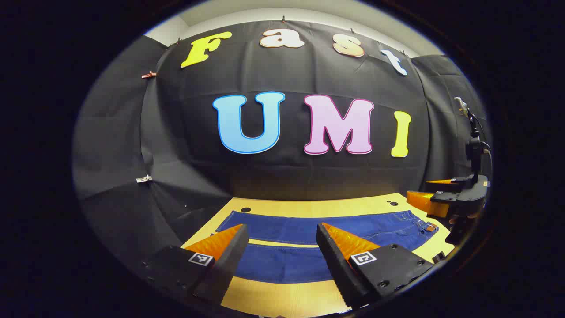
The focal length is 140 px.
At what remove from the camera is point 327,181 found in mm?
695

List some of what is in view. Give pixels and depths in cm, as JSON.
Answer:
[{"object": "black booth wall", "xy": [283, 168], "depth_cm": 67.7}, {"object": "wooden table", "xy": [309, 206], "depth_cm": 69.6}]

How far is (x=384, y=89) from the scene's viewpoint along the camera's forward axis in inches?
20.49

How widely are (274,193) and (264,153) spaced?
24.9cm

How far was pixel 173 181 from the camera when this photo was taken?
58.6 centimetres

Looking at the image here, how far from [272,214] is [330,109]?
620 millimetres

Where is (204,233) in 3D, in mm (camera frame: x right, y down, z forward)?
(-320, 335, 445)

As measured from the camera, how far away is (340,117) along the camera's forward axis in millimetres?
588

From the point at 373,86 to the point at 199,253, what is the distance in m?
0.870

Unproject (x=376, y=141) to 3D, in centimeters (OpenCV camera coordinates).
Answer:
(49.7, -12.2, 61.4)

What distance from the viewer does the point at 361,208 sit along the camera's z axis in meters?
0.619

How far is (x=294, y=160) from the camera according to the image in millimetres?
664

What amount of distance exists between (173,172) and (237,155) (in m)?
0.385

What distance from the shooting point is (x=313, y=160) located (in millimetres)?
662

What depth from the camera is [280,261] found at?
33.8 centimetres

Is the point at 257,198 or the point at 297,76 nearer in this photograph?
the point at 297,76

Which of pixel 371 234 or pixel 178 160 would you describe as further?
pixel 178 160
